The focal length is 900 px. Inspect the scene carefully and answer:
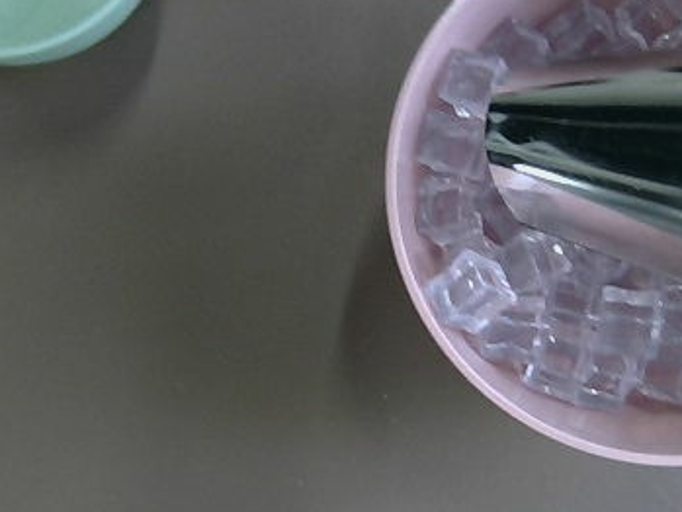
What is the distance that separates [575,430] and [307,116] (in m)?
0.189

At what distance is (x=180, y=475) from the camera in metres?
0.395

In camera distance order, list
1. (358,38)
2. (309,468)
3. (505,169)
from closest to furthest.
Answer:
(505,169) → (309,468) → (358,38)

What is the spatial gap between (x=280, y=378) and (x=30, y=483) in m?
0.116

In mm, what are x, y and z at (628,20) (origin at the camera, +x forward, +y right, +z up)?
(354, 113, 93)

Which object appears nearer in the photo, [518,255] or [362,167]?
[518,255]

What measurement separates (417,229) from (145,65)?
16.1cm

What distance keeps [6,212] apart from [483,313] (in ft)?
0.715

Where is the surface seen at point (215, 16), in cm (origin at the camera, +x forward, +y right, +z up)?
(42.3, -5.6, 10.8)

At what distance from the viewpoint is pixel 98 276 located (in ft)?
1.340

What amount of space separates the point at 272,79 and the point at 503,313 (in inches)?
6.20

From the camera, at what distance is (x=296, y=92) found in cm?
41.7

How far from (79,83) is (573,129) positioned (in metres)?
0.225

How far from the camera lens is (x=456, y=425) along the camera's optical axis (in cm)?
39.3

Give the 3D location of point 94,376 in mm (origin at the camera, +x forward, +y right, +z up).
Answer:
(402, -107, -53)

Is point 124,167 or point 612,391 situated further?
point 124,167

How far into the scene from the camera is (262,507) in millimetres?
392

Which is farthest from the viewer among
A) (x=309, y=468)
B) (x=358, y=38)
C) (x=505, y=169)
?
(x=358, y=38)

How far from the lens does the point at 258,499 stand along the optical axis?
1.287ft

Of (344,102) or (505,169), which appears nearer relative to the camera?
(505,169)

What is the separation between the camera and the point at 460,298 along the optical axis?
0.335m

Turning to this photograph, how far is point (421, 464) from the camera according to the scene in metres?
0.391

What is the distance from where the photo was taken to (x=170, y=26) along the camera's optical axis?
0.423 m
